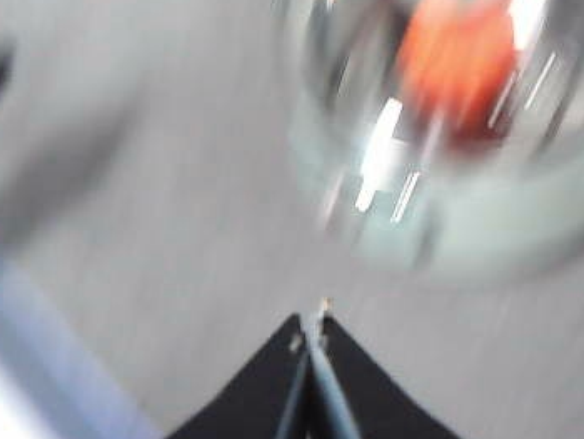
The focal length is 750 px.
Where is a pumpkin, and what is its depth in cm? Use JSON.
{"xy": [456, 57], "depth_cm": 48.6}
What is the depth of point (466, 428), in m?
0.473
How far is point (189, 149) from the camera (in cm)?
62.6
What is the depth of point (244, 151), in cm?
61.3
